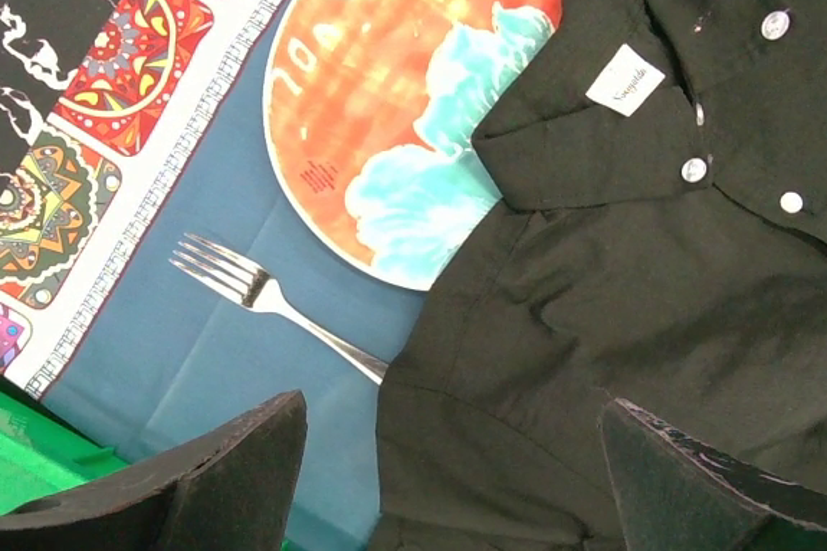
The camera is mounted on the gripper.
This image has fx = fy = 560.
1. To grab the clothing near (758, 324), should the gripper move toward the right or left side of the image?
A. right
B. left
A. right
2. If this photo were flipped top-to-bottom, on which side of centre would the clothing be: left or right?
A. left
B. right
B. right
